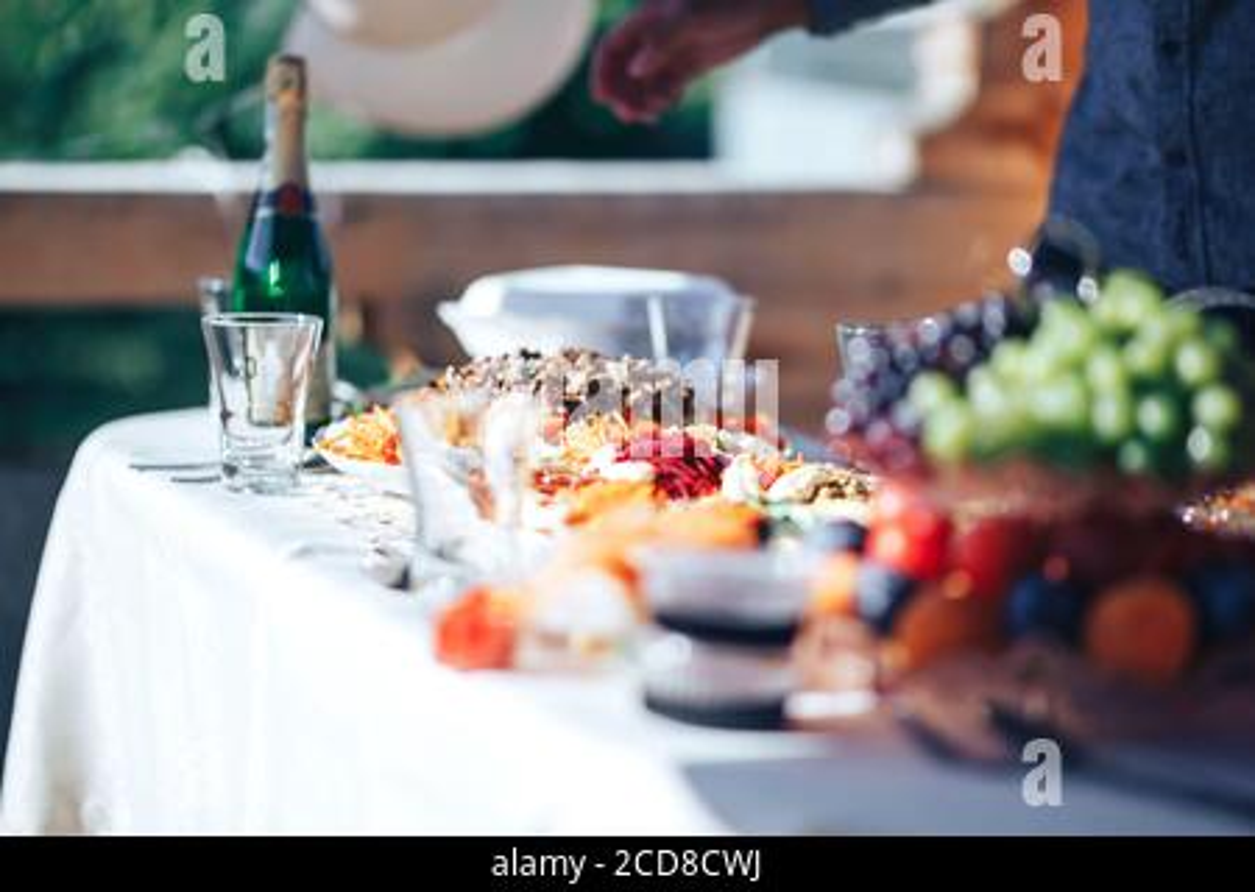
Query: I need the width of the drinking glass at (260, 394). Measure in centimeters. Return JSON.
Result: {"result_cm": 6}
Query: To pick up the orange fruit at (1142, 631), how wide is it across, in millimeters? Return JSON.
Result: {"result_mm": 52}
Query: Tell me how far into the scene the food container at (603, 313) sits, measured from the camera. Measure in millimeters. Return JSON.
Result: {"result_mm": 2567}
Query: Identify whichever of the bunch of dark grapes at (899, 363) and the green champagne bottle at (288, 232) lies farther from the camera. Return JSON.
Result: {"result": "green champagne bottle"}
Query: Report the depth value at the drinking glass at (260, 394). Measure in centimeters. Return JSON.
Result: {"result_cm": 216}
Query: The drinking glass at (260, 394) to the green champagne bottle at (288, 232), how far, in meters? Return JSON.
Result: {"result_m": 0.37}
